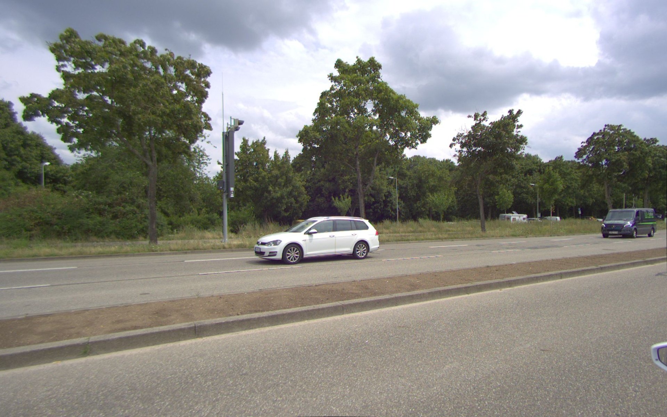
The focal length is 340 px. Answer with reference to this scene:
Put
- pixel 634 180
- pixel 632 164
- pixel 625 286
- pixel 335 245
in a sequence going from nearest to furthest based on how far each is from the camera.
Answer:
pixel 625 286
pixel 335 245
pixel 632 164
pixel 634 180

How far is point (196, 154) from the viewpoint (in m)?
24.2

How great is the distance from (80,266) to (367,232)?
8903mm

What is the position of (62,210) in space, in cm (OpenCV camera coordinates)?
(-1491, -6, 1862)

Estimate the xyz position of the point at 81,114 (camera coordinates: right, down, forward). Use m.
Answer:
(-11.85, -4.33, 15.94)

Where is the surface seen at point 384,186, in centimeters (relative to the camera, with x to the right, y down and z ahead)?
(688, -333, 4852)

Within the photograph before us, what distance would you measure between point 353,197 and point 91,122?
30.4 metres

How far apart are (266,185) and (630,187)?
4990cm

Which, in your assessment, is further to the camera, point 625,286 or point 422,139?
point 422,139

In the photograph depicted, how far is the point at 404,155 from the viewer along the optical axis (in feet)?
80.7

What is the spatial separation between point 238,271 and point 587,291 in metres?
7.57

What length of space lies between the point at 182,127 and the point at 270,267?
10.3m

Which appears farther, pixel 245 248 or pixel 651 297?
pixel 245 248

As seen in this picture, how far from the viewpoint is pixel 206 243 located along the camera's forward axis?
52.8 feet

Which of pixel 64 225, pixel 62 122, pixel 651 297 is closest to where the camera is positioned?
pixel 651 297

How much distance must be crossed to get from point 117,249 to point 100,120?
512cm

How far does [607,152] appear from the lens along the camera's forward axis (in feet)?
131

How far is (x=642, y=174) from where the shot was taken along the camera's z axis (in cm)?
4723

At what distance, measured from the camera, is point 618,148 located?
40.5 meters

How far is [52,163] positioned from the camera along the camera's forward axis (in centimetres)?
3474

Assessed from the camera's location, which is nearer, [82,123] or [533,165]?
[82,123]

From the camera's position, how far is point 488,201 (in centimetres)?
5728

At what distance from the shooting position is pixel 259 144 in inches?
1508
